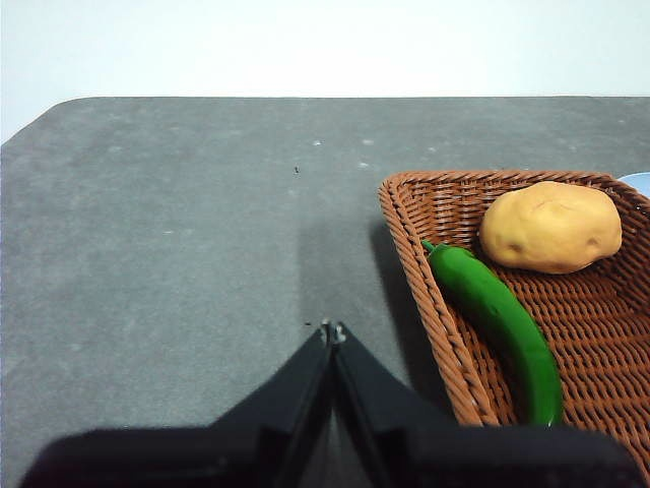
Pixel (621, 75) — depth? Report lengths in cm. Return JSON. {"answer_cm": 79.6}
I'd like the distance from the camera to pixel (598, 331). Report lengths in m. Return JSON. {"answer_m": 0.287}
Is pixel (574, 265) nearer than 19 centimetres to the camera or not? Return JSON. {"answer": false}
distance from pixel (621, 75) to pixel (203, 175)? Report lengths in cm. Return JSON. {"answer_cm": 73.6}
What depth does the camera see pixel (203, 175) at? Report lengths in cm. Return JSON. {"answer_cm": 49.0}
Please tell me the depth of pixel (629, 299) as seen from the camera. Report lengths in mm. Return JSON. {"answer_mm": 312}
